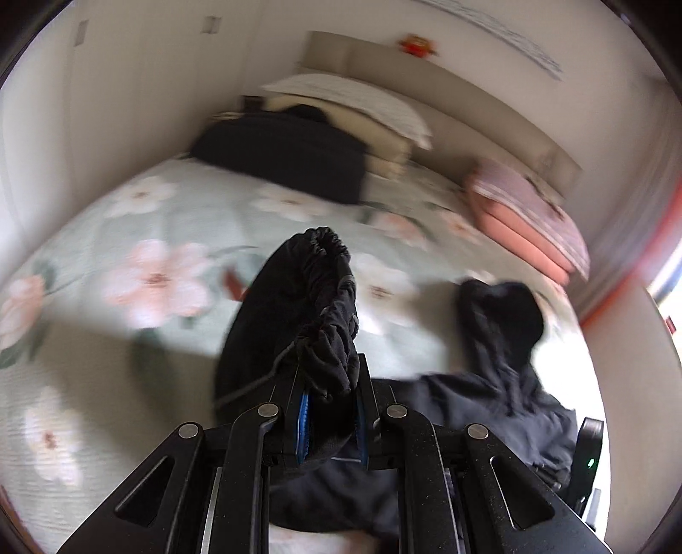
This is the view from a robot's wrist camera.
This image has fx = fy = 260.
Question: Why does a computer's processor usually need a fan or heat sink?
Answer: It gives off heat as it works, and cooling keeps it from overheating.

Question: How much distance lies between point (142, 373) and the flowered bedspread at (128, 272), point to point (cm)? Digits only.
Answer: 19.8

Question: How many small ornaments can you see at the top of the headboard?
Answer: Just one

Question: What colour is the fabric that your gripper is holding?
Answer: Black

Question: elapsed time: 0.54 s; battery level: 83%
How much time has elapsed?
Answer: 0.54 s

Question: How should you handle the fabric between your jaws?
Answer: Keep a firm but gentle grip and lift it slowly so it doesn't snag or slip.

